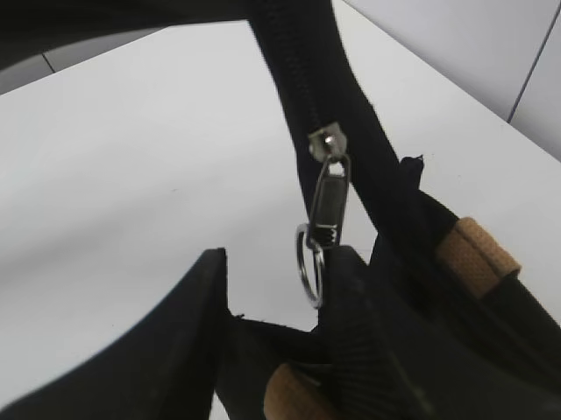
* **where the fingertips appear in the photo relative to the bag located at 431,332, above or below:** above
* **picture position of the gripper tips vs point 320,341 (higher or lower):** higher
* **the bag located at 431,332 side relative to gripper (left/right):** right
